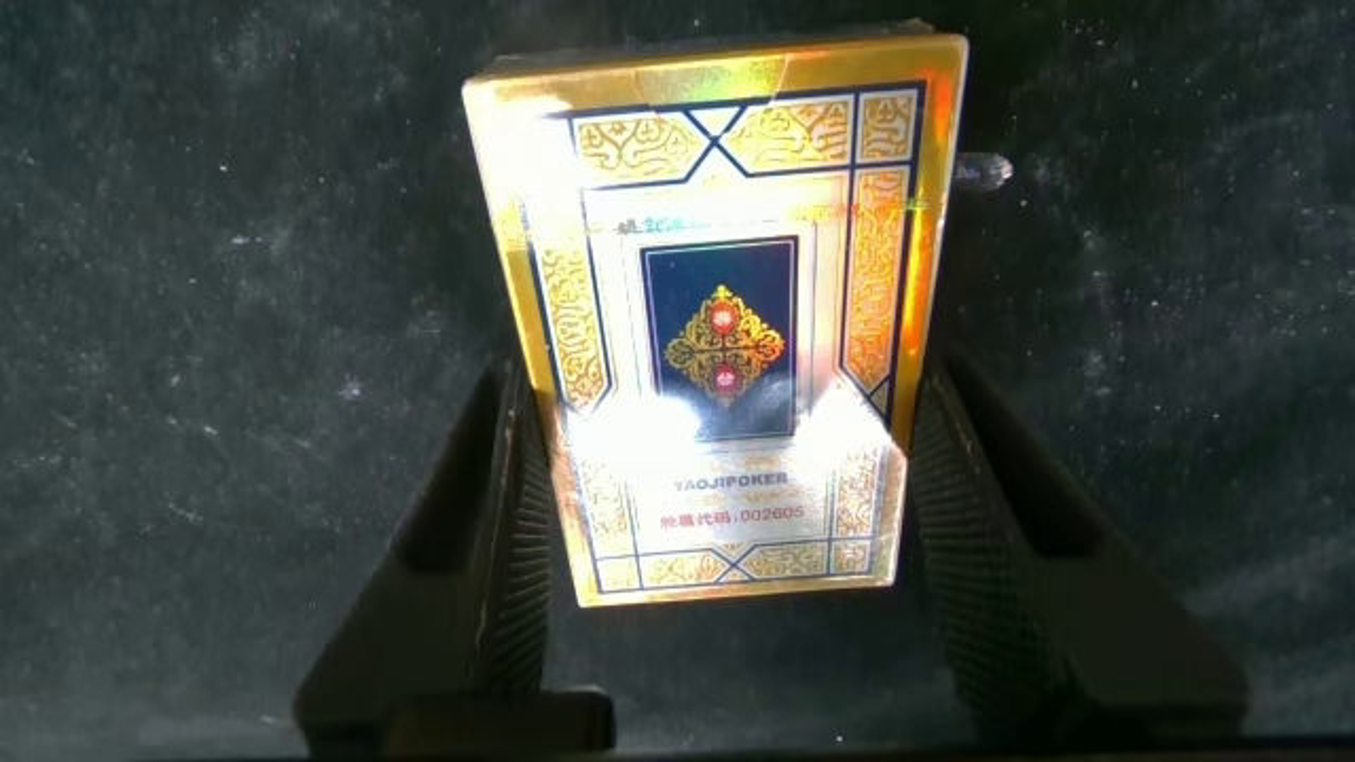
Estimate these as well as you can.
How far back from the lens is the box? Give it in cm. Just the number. 9.1
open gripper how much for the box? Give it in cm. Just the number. 6.1
